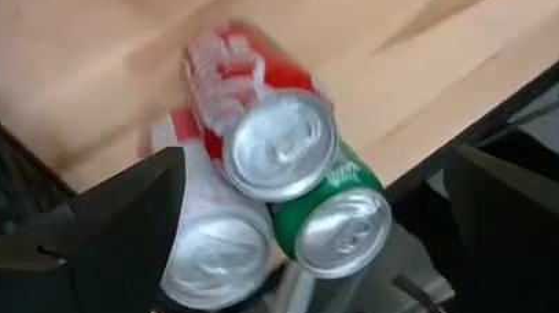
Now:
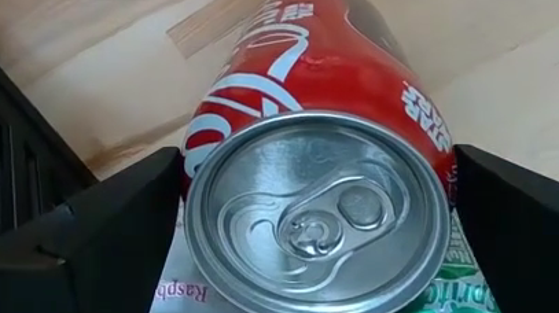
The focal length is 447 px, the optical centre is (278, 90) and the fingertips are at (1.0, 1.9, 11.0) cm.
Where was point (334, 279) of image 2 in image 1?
[294, 168]
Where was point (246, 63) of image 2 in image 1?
[231, 74]
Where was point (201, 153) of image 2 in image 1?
[224, 122]
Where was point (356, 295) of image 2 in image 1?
[304, 175]
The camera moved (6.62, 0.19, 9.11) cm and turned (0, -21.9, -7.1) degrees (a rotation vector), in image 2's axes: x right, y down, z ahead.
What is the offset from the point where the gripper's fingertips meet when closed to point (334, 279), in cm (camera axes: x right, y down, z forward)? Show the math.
Same point in image 1: (294, 168)
Lens distortion: small
With the camera's turn undone = (294, 168) rotated by (0, 21.9, 7.1) degrees = (465, 188)
Shift in x = 465 - 334 = 131 px
Pixels from centre = 465 - 278 = 187 px
Depth = (focal length * move right - pixels from centre * move ahead) / shift = (447 * 6.62 - 187 * 9.11) / 131 = (2959.14 - 1703.57) / 131 = 1255.57 / 131 = 9.6 cm
Right of the camera = (x - centre x) * depth / focal length = (334 - 278) * 9.6 / 447 = 1.2 cm
Down from the camera = (y - centre y) * depth / focal length = (279 - 90) * 9.6 / 447 = 4.1 cm
Offset = (right, down, depth) - fingertips = (1.2, 4.1, 9.6) - (1.0, 1.9, 11.0) = (0.2, 2.2, -1.4) cm
Is that point where the fingertips would close? maybe
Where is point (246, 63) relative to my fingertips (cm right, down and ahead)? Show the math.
Same point in image 1: (231, 74)
Lens distortion: small
With the camera's turn undone = (231, 74) rotated by (0, 21.9, 7.1) degrees = (407, 79)
Shift in x = 407 - 246 = 161 px
Pixels from centre = 407 - 278 = 129 px
Depth = (focal length * move right - pixels from centre * move ahead) / shift = (447 * 6.62 - 129 * 9.11) / 161 = (2959.14 - 1175.19) / 161 = 1783.95 / 161 = 11.1 cm
Right of the camera = (x - centre x) * depth / focal length = (246 - 278) * 11.1 / 447 = -0.8 cm
Down from the camera = (y - centre y) * depth / focal length = (63 - 90) * 11.1 / 447 = -0.7 cm
Offset = (right, down, depth) - fingertips = (-0.8, -0.7, 11.1) - (1.0, 1.9, 11.0) = (-1.8, -2.6, 0.1) cm
Is that point where the fingertips would close? no
